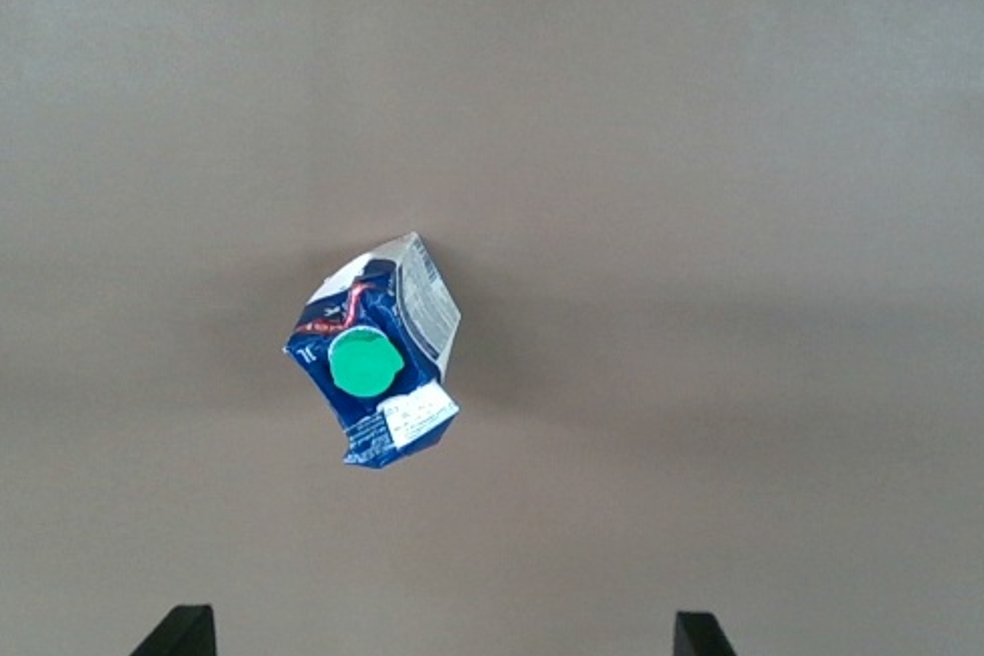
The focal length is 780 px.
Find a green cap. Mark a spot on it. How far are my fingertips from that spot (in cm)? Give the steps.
Where the fingertips would meet: at (452, 630), depth ≈ 16.4 cm
Green cap: at (367, 363), depth ≈ 36.9 cm
Forward = object depth - fingertip depth = 36.9 - 16.4 = 20.5 cm
Right of the fingertips ≈ -5.4 cm
Down from the fingertips ≈ -5.2 cm
Straight-line distance = √(forward² + right² + down²) = √(20.5² + (-5.4)² + (-5.2)²) = 21.8 cm
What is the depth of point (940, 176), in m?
0.555
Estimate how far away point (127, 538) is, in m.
0.597
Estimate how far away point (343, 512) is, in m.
0.602
